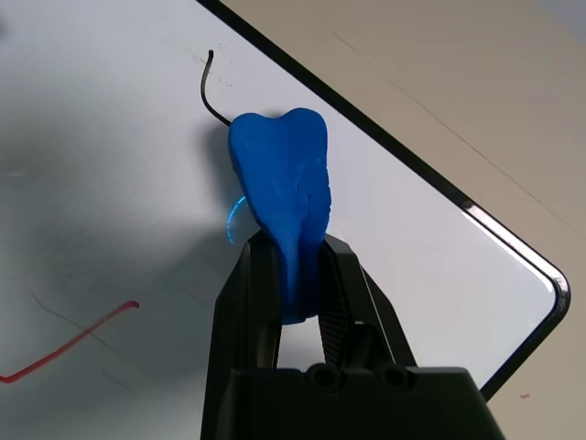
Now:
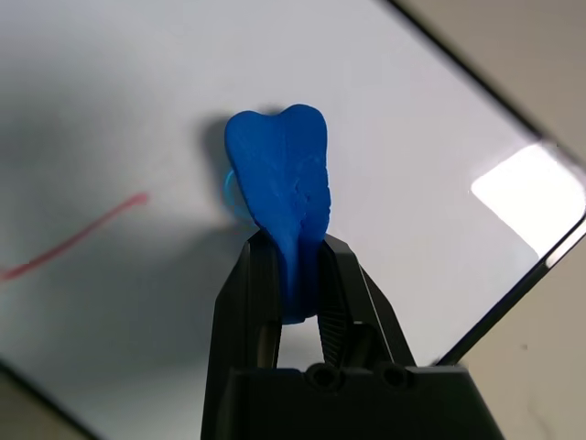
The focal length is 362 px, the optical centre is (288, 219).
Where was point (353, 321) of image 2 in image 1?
on the gripper
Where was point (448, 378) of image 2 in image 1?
on the gripper
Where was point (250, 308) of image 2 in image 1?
on the gripper
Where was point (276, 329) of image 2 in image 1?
on the gripper
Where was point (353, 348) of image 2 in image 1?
on the gripper
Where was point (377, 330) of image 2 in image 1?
on the gripper
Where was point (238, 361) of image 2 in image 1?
on the gripper
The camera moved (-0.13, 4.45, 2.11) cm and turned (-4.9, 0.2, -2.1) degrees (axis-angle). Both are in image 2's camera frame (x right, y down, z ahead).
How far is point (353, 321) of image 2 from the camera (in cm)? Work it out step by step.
In image 1: it moves with the camera, so can't triangulate
Depth by eye ≈ 9.0 cm
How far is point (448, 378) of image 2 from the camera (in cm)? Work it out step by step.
In image 1: it moves with the camera, so can't triangulate
Depth by eye ≈ 6.8 cm
